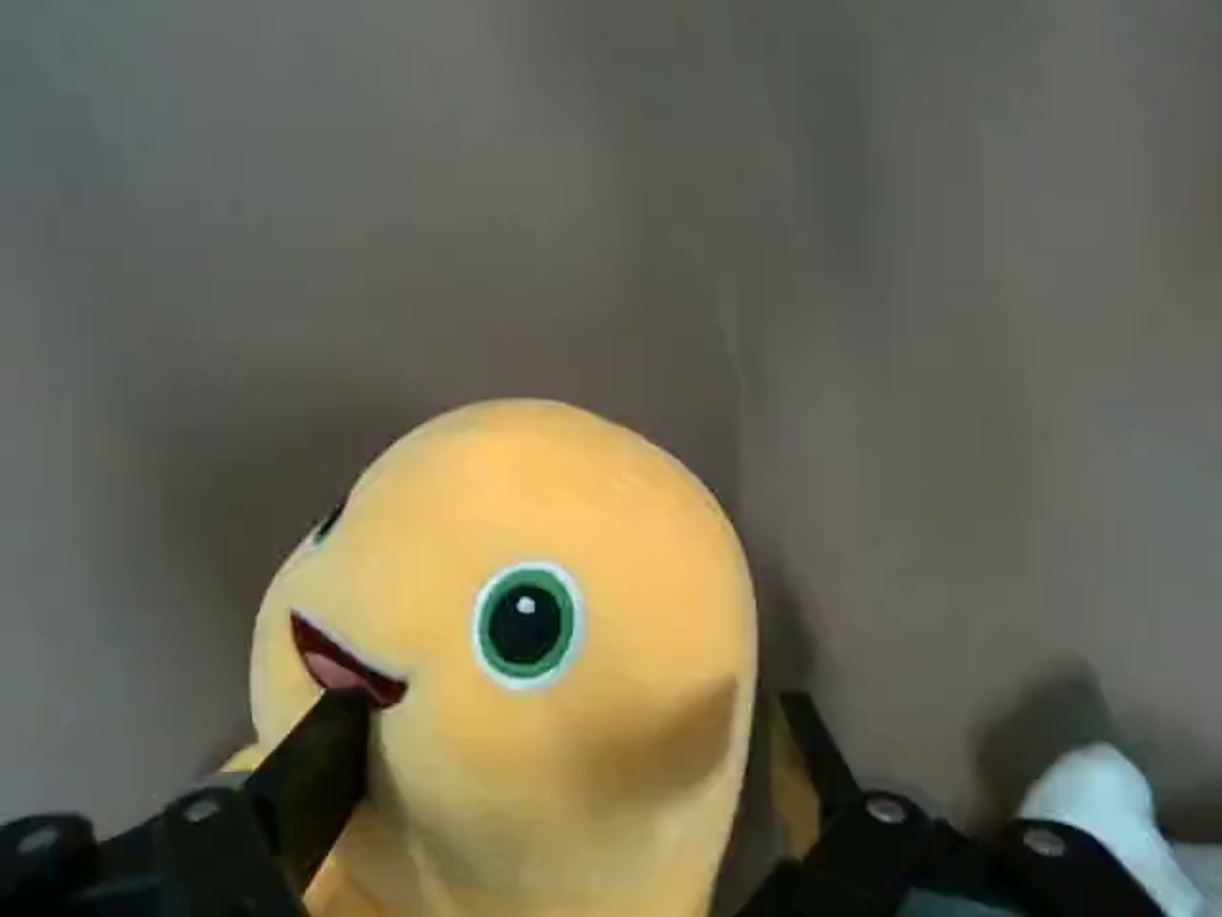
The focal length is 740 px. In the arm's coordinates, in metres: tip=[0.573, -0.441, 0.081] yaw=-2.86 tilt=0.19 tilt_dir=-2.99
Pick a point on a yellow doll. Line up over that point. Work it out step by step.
Yellow doll: pixel (527, 581)
Where the gripper would land: (575, 709)
Gap right in the image ~ -0.011 m
Gap up in the image ~ 0.034 m
Image right, in the arm's axes = (cos(yaw), sin(yaw)) = (cos(-2.86), sin(-2.86)) = (-0.961, -0.278)
Image up, in the arm's axes = (-sin(yaw), cos(yaw)) = (0.278, -0.961)
Move = gap right * image right + gap up * image up = -0.011 * (-0.961, -0.278) + 0.034 * (0.278, -0.961) = (0.020, -0.030) m
New position = tip + move = (0.573, -0.441) + (0.020, -0.030) = (0.593, -0.471) m
Distance to move = sqrt(0.020**2 + (-0.030)**2) = 0.036 m
Lined up before the move (within 0.02 m)? 0.036 >= 0.02, so no
